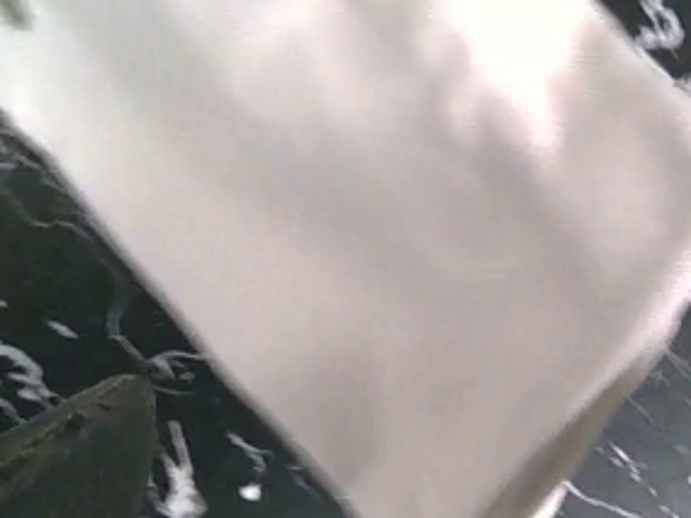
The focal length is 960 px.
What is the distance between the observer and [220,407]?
363 mm

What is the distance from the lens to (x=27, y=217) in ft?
1.267

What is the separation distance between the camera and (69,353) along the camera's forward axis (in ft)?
1.226

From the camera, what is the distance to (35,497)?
112 millimetres

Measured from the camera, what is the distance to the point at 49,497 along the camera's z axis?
11.6cm

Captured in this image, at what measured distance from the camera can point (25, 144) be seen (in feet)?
1.281

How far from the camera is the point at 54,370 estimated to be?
1.224 ft

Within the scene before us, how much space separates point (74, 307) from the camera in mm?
377
